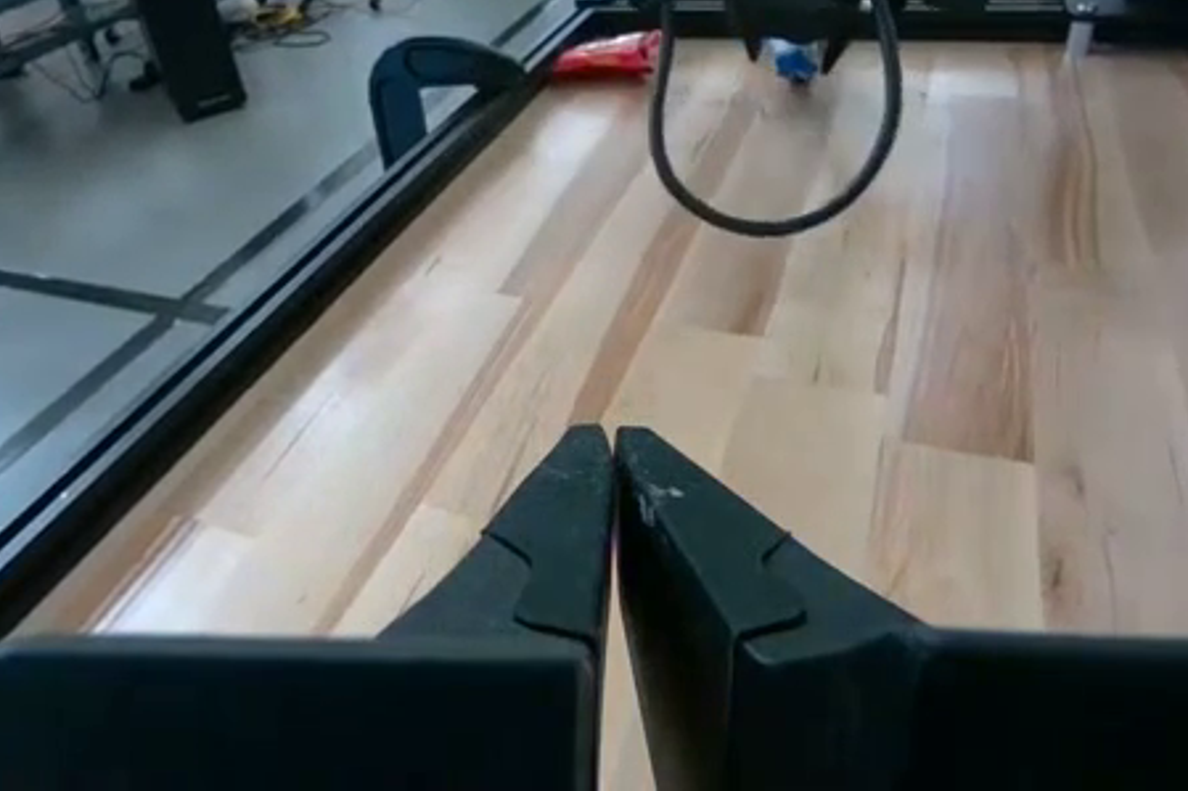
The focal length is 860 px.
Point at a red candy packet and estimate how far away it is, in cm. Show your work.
Location: (623, 54)
Edges: (558, 58), (656, 53)
Size in pixels = √((656 - 558)² + (58 - 53)²) = 98 px
True size ≈ 6.4 cm
Depth = focal length × true size / size in pixels = 860 × 6.4 / 98 = 56.2 cm
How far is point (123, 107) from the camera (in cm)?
342.0
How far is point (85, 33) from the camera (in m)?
3.443
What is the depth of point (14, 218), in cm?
266.4
